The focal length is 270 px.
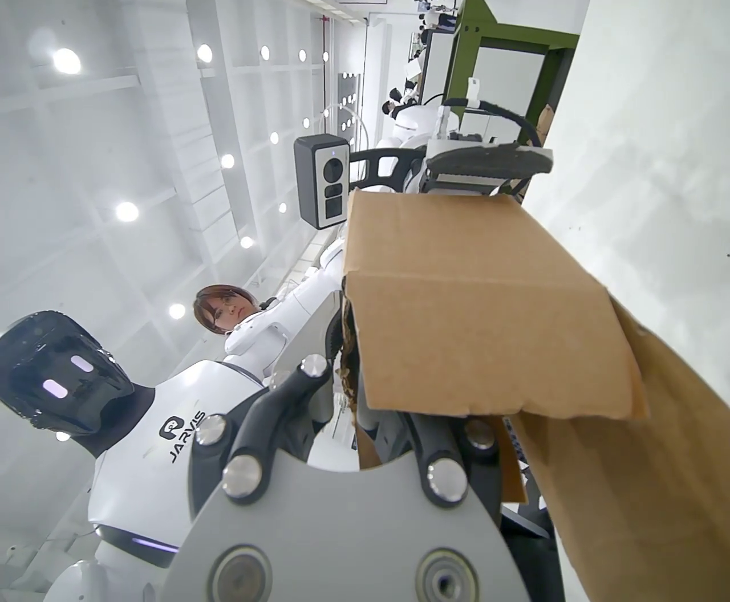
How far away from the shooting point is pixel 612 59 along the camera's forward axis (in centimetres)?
29.5

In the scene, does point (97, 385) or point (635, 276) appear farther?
point (97, 385)

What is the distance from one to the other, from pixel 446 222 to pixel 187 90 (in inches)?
188.62

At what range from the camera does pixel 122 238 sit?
3.35 m

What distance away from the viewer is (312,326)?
0.345 feet

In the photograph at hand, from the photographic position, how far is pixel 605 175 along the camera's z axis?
0.991 ft

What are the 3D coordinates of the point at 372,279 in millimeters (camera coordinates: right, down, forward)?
(3, -2, 83)

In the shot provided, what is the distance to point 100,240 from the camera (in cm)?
313.3

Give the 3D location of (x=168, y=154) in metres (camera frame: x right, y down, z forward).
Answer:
(-2.599, -1.759, 3.532)

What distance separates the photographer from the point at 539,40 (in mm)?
554

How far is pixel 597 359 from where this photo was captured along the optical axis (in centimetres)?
6.9

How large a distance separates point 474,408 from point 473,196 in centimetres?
11.0

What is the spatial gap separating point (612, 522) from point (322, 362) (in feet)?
0.32

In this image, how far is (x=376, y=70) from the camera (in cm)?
528.1

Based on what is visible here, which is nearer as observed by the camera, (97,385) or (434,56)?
(97,385)

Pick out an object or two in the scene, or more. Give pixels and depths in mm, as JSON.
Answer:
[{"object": "carton", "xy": [473, 320], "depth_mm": 76}]

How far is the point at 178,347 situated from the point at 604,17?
546.5cm

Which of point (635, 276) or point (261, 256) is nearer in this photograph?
point (635, 276)
